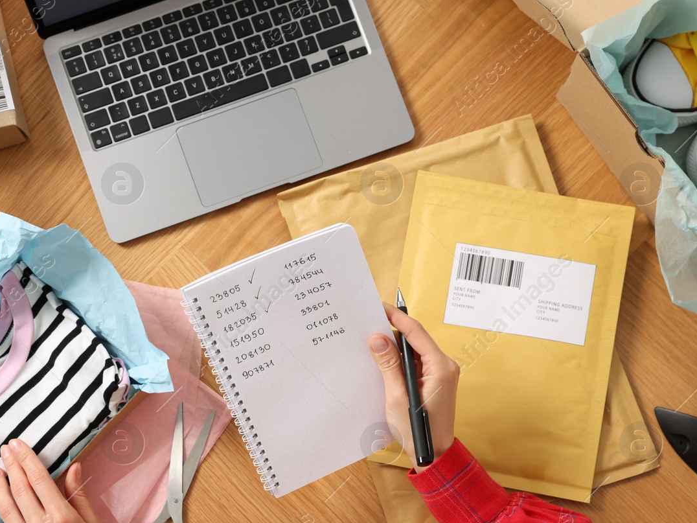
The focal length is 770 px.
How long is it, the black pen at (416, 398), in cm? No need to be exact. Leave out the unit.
15
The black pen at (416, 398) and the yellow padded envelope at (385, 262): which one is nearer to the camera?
black pen
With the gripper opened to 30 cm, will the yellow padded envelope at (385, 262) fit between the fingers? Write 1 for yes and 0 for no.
1
